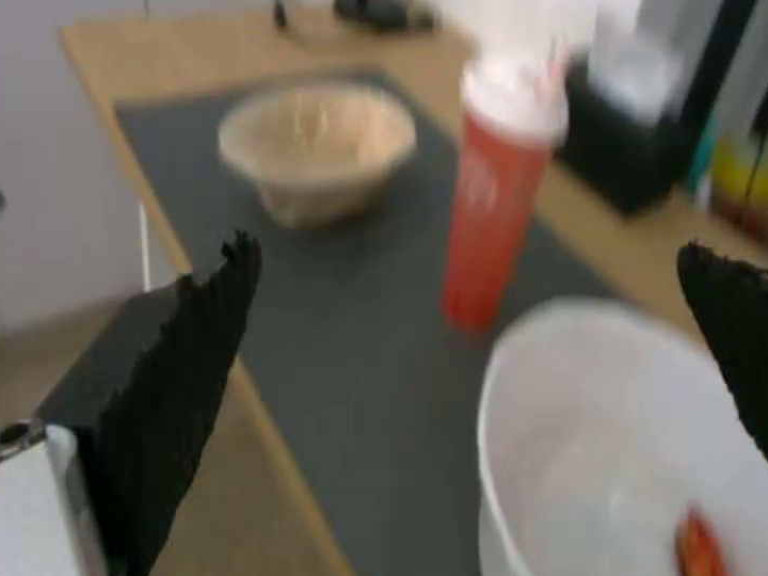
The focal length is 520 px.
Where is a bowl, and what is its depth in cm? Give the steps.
Location: (320, 147)
Endpoints: (234, 171), (415, 133)
Apparent size = sqrt((415 - 234)^2 + (171 - 133)^2) = 185 px
Real size: about 20.3 cm
Distance = focal length * real size / apparent size = 520 * 20.3 / 185 = 57.1 cm
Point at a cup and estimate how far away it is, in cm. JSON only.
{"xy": [512, 94], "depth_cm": 41.3}
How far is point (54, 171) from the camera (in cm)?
121.3
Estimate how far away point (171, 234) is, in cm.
53.5
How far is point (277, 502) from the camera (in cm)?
116.4
